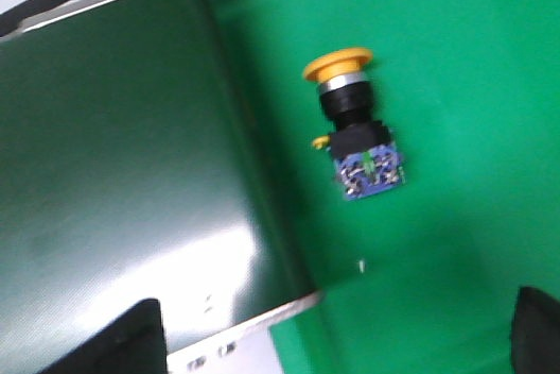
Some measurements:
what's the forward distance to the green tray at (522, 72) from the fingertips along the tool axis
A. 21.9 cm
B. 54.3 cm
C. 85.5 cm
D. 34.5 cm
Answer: A
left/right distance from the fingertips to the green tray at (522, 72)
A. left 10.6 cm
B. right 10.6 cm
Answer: B
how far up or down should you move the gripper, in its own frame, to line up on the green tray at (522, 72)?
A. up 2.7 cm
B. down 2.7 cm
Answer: A
